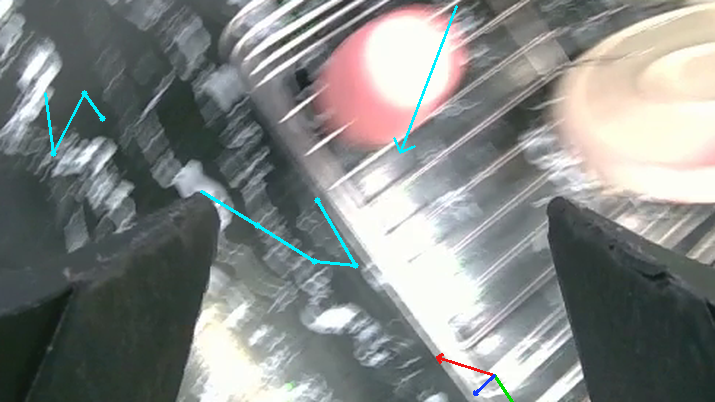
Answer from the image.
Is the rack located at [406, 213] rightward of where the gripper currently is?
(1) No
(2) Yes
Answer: 2
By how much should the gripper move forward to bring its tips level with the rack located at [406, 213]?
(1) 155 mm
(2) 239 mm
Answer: 1
